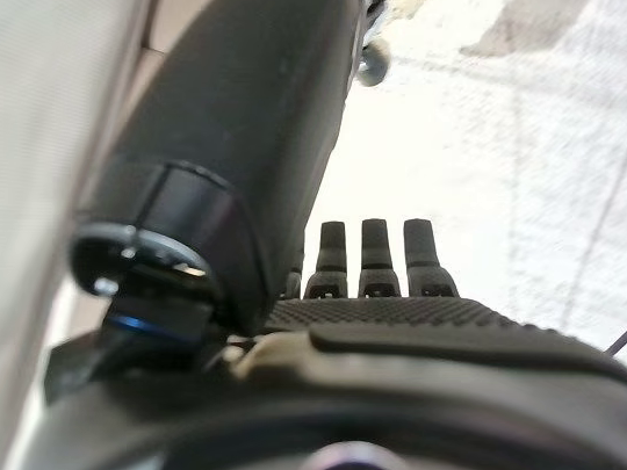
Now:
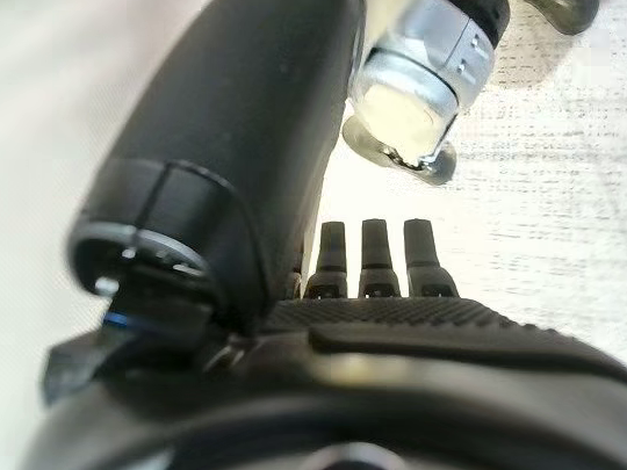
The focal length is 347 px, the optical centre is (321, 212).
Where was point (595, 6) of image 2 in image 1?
out of view
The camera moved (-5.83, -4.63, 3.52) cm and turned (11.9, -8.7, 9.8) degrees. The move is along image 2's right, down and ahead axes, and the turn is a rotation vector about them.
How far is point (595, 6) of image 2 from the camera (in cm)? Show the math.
Match in image 1: out of view, so can't triangulate
Estimated depth ~ 51.2 cm
